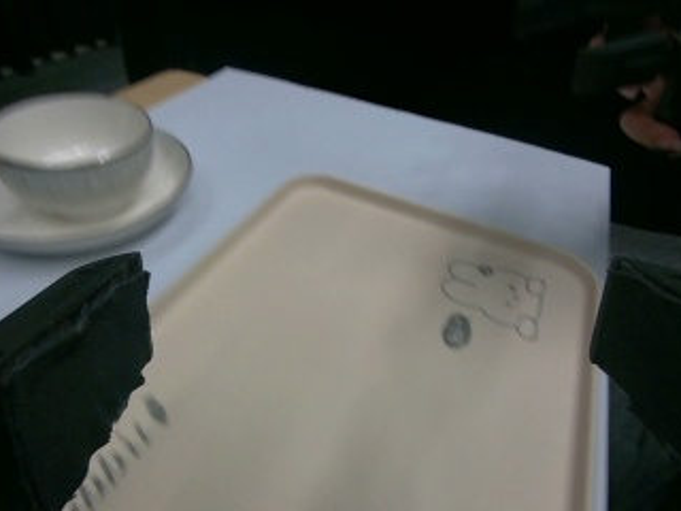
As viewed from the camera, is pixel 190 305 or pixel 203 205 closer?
pixel 190 305

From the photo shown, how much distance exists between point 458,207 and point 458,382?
7.65 inches

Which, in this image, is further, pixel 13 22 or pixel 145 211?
pixel 13 22

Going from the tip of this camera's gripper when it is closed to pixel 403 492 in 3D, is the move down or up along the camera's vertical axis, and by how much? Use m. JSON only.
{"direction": "down", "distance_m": 0.111}

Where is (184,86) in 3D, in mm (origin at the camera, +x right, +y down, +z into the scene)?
(-218, -236, 635)

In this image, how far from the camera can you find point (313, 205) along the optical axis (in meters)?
0.409

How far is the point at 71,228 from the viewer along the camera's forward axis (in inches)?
13.48

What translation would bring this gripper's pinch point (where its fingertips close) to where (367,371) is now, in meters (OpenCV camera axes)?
(0.010, 0.063, 0.168)

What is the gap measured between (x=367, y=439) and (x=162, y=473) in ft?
0.345

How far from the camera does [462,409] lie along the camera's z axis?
26.8 centimetres

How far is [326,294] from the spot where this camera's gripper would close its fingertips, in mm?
216

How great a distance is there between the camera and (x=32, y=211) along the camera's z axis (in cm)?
35.4

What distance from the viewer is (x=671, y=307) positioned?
0.075 m

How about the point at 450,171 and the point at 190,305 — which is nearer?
the point at 190,305

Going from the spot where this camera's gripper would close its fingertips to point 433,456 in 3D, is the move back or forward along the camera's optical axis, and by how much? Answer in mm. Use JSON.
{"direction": "forward", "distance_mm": 131}

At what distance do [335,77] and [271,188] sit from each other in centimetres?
92.2

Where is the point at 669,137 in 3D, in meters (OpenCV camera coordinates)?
(0.206, -0.074, 0.294)

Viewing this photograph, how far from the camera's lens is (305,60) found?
1.274 metres

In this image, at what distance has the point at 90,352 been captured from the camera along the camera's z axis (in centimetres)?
7.0

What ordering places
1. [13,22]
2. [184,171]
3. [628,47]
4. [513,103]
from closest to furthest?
[628,47] < [184,171] < [513,103] < [13,22]

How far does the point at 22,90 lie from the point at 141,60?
3.072 feet

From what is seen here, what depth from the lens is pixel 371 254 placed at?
36.6 centimetres

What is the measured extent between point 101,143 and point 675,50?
392 millimetres

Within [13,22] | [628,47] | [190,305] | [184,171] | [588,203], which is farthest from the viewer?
[13,22]

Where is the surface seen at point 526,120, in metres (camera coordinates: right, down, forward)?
(0.406, -0.296, 1.018)

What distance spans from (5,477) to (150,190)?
14.02 inches

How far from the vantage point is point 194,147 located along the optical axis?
0.472m
